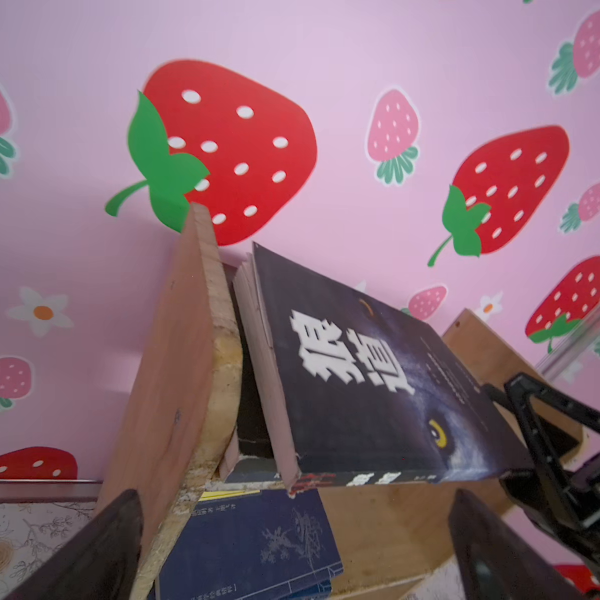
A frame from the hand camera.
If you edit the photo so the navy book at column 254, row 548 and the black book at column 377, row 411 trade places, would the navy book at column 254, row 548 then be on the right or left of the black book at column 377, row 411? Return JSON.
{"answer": "right"}

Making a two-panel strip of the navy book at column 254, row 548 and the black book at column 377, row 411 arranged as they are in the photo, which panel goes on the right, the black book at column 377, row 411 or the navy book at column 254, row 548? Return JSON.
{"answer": "the black book"}

